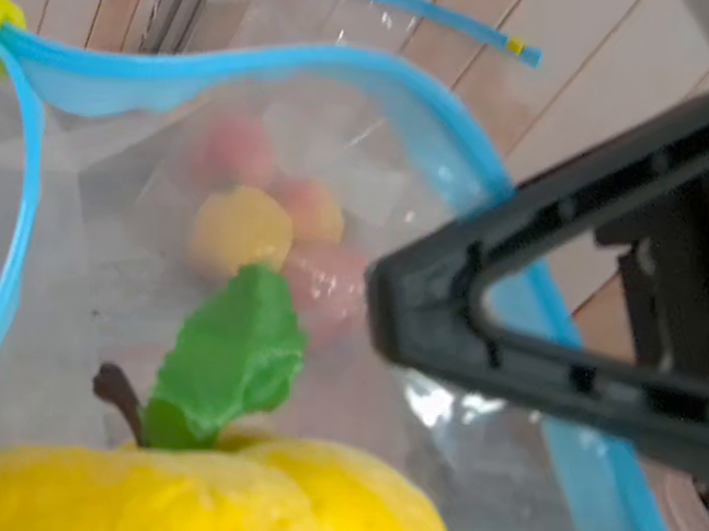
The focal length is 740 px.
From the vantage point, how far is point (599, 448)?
127mm

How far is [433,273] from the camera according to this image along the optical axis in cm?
11.7

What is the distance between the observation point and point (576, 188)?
0.125m

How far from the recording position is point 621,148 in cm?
12.6

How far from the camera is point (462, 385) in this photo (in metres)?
0.116

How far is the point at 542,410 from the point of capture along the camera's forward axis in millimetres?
122
